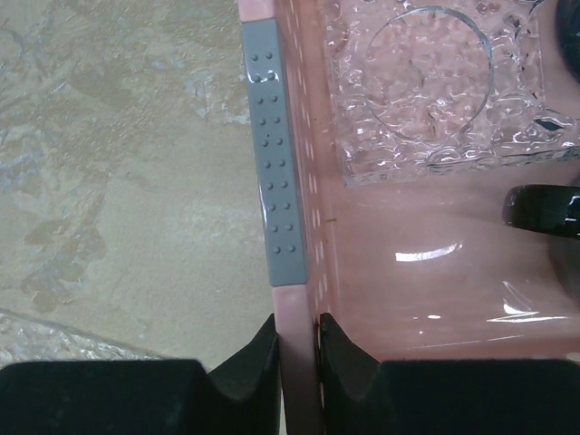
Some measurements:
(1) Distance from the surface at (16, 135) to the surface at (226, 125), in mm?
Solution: 123 mm
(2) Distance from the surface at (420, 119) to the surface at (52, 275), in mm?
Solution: 219 mm
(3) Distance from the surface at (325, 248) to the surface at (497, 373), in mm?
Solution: 165 mm
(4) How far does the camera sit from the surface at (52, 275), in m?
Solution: 0.225 m
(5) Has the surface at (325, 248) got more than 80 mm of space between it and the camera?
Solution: Yes
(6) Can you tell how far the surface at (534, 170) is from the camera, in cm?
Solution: 19.3 cm
